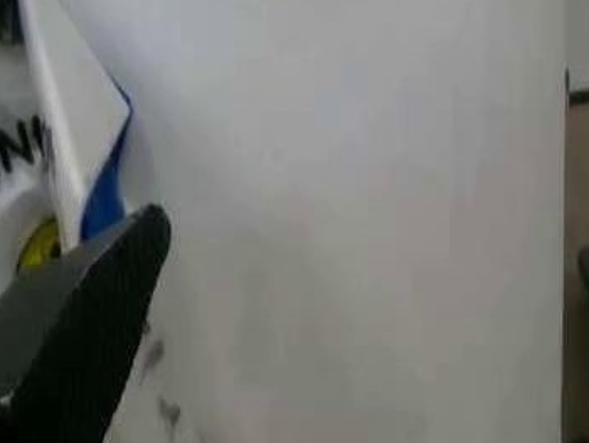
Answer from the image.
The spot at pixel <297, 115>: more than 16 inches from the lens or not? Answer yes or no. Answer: Yes.
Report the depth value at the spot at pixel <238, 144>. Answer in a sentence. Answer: From where the picture was taken, the spot at pixel <238, 144> is about 0.528 metres away.
